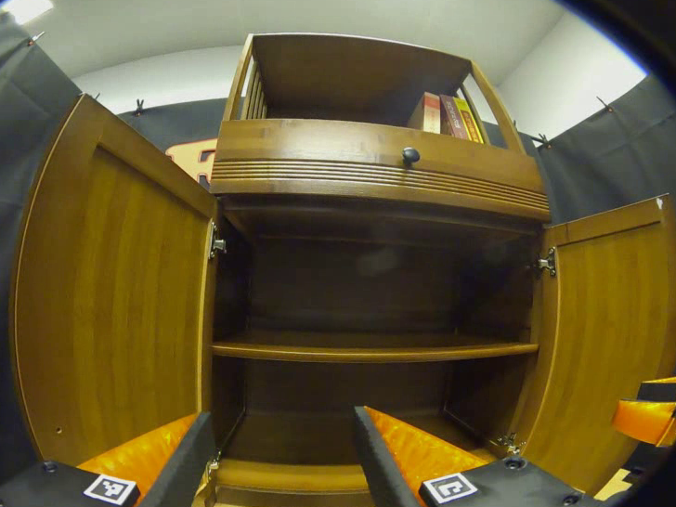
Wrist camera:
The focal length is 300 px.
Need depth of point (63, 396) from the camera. 99mm
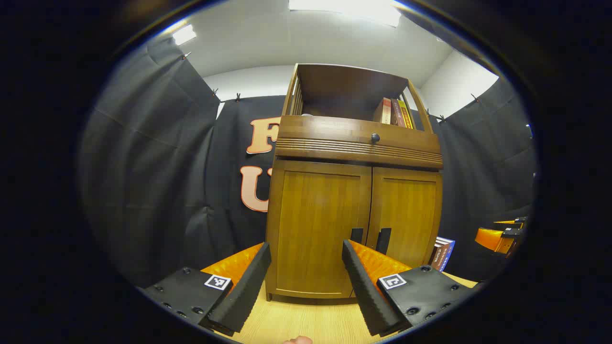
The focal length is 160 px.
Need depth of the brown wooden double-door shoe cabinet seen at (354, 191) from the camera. 402mm
